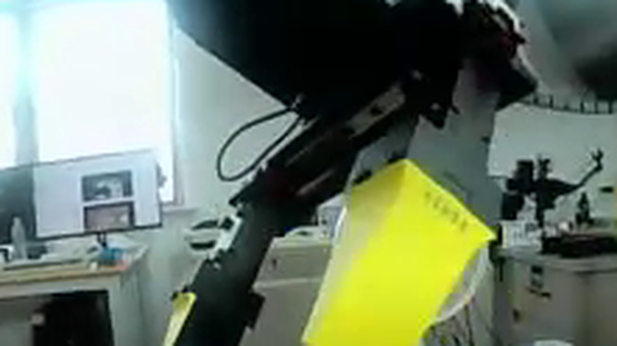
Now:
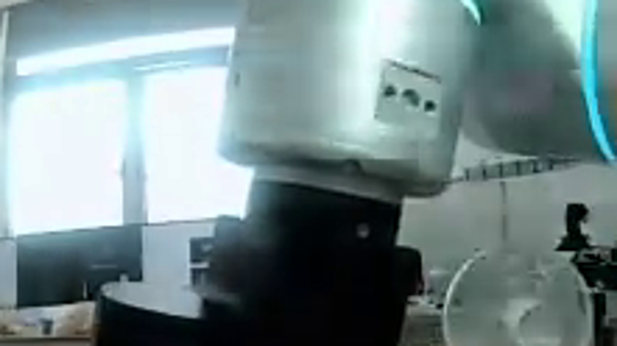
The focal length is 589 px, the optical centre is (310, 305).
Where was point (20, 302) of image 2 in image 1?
out of view
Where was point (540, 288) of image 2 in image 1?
hidden
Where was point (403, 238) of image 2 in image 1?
hidden
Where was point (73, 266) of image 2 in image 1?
out of view
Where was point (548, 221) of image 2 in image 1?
hidden
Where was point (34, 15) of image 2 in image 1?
out of view
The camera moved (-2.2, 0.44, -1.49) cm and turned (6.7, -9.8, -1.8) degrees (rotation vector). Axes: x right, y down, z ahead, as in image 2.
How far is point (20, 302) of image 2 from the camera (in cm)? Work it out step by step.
In image 1: out of view, so can't triangulate
Depth by eye ≈ 242.8 cm
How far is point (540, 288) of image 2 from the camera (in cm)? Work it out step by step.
In image 1: hidden, so can't triangulate
Depth by eye ≈ 115.2 cm
